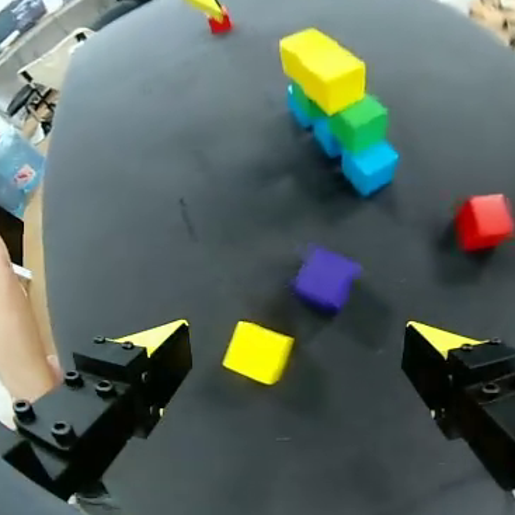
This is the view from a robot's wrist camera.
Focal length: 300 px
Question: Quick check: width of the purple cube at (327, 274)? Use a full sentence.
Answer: The real-world width of the purple cube at (327, 274) is close to 3.1 cm.

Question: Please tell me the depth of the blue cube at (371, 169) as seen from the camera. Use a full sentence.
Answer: Along the camera's viewing axis, the blue cube at (371, 169) is 19.9 cm out.

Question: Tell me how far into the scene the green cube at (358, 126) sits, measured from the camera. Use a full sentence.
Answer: The z-distance from the camera to the green cube at (358, 126) is 18.2 cm.

